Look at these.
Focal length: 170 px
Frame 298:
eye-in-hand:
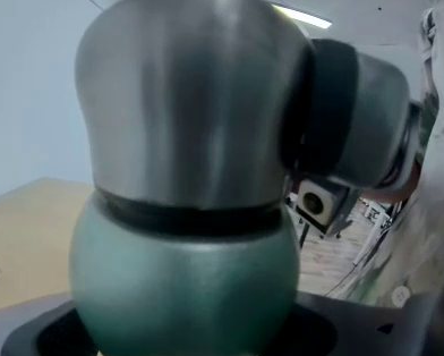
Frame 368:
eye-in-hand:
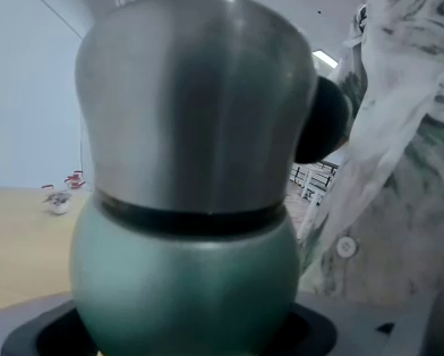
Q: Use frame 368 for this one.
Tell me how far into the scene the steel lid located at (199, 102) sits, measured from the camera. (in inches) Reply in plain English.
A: Seen from the camera, the steel lid located at (199, 102) lies at a depth of 3.4 inches.
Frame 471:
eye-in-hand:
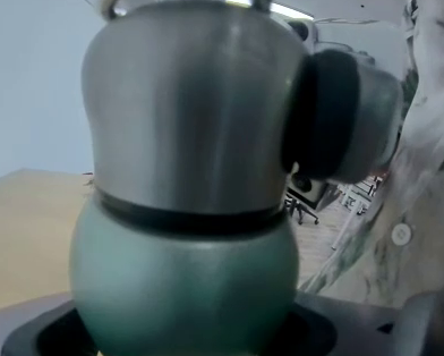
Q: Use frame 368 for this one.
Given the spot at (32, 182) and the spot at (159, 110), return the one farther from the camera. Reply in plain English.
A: Comparing the spot at (32, 182) with the spot at (159, 110), the object at greater depth is the spot at (32, 182).
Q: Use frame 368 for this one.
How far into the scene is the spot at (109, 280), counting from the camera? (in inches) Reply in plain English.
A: The spot at (109, 280) lies at roughly 2.7 inches from the camera.
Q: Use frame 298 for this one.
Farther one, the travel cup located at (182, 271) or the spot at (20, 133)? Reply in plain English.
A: When the travel cup located at (182, 271) and the spot at (20, 133) are compared by camera distance, the farther is the spot at (20, 133).
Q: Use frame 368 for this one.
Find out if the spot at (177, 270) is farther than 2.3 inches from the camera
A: yep
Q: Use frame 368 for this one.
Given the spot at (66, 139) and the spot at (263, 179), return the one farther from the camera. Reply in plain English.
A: In terms of distance to the camera, between the spot at (66, 139) and the spot at (263, 179) the larger belongs to the spot at (66, 139).
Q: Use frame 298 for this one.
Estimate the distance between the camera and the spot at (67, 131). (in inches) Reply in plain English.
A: The camera is separated from the spot at (67, 131) by 38.5 inches.
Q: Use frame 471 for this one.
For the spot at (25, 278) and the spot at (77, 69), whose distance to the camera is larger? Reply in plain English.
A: For the spot at (25, 278) versus the spot at (77, 69), the deeper object is the spot at (77, 69).
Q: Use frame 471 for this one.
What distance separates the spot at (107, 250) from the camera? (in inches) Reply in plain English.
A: Relative to the camera, the spot at (107, 250) sits at a depth of 2.7 inches.
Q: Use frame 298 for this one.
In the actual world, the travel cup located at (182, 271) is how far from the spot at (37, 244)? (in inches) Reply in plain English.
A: Taking depth into account, the travel cup located at (182, 271) and the spot at (37, 244) are 23.8 inches apart.
